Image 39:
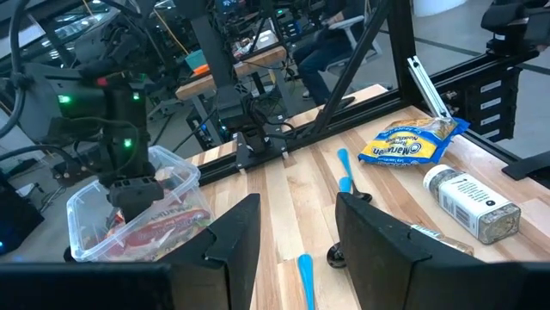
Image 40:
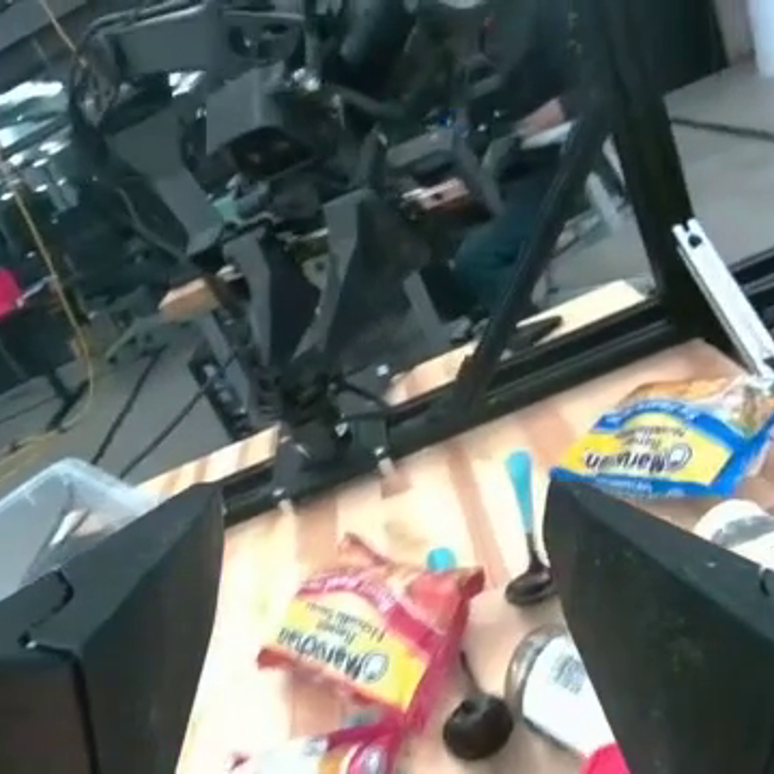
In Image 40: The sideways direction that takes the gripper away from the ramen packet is left.
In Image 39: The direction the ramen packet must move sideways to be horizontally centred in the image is left.
